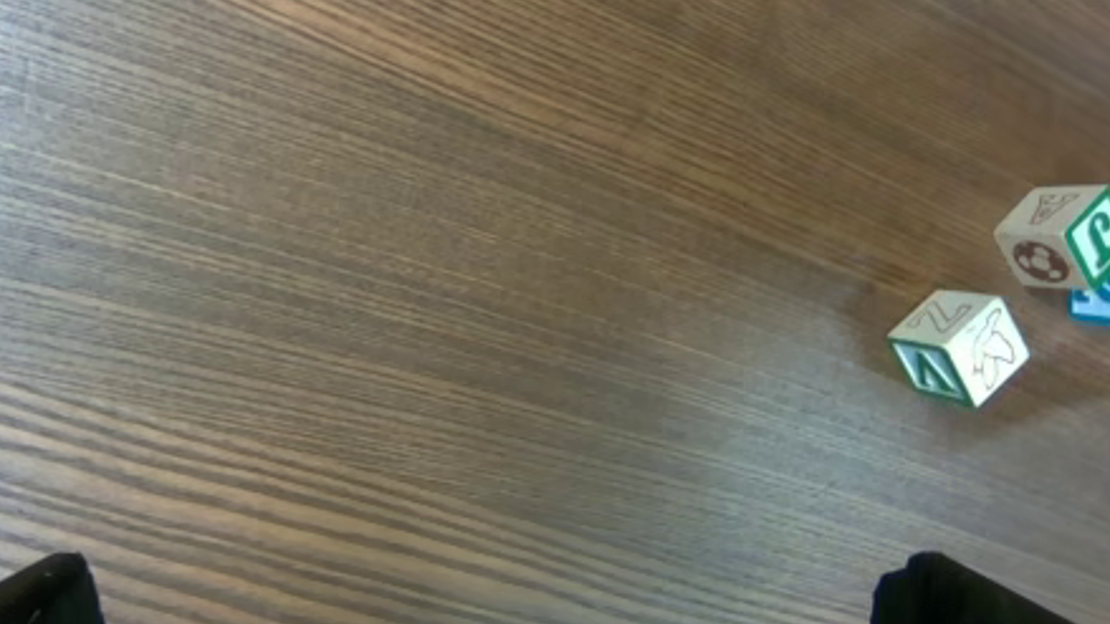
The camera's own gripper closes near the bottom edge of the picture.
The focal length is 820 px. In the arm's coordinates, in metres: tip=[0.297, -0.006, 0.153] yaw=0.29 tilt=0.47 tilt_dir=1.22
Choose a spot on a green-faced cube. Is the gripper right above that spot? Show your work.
Green-faced cube: pixel (1065, 238)
Spot straight below the gripper: (339, 370)
Error right in the picture ≈ 0.262 m
Error up in the picture ≈ 0.044 m
Picture right, in the arm's axes = (cos(yaw), sin(yaw)) = (cos(0.29), sin(0.29)) = (0.958, 0.286)
Picture up, in the arm's axes = (-sin(yaw), cos(yaw)) = (-0.286, 0.958)
Move = error right × picture right + error up × picture up = 0.262 × (0.958, 0.286) + 0.044 × (-0.286, 0.958) = (0.238, 0.117) m
New position = tip + move = (0.297, -0.006) + (0.238, 0.117) = (0.535, 0.111) m
Distance to move = √(0.238² + 0.117²) = 0.265 m
Lined up (within 0.02 m)? 0.265 ≥ 0.02, so no
